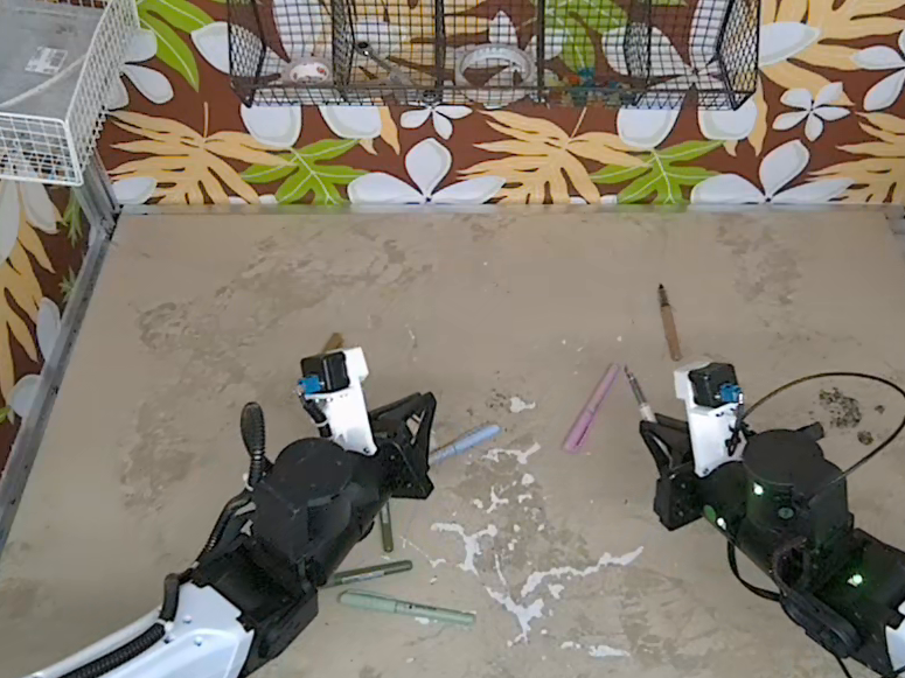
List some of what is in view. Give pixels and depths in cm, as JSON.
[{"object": "brown pen", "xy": [669, 328], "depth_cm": 109.6}, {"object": "white wire basket", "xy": [13, 65], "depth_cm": 87.7}, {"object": "black wire basket", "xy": [444, 11], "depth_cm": 98.4}]
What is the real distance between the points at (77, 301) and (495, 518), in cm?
66.1
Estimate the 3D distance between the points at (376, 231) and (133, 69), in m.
0.374
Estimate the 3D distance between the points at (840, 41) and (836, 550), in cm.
67.7
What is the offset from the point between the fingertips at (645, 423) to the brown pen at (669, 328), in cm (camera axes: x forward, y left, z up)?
27.4, -8.7, 8.1
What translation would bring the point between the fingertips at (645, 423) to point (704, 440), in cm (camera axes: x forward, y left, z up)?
-10.7, -2.8, 0.1
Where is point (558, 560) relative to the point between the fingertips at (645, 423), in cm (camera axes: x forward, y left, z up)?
8.4, 7.4, -15.8
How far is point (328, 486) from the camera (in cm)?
61.2
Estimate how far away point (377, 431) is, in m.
0.726
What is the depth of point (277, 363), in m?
1.060
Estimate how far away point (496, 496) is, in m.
0.951
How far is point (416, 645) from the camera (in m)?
0.853
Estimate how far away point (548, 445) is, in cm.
98.8
